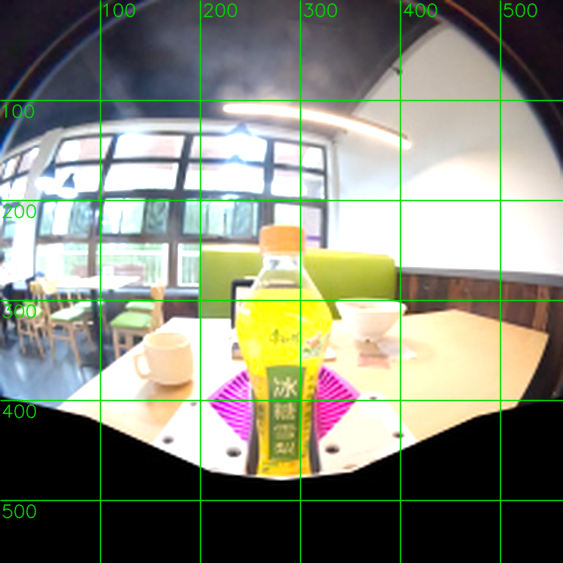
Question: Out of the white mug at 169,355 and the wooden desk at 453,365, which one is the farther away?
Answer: the wooden desk

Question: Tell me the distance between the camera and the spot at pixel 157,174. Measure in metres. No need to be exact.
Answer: 2.6 metres

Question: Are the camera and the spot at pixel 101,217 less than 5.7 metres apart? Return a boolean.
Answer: true

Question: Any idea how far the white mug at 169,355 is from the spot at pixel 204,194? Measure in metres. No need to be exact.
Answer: 3.0 metres

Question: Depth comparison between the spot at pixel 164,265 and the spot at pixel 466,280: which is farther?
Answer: the spot at pixel 164,265

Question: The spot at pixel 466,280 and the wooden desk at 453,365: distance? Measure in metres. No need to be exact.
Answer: 0.8 metres

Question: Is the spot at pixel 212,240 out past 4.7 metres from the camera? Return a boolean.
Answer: false

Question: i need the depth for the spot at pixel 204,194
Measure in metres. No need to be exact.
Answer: 2.8 metres

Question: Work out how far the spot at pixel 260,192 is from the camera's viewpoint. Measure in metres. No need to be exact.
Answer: 3.1 metres

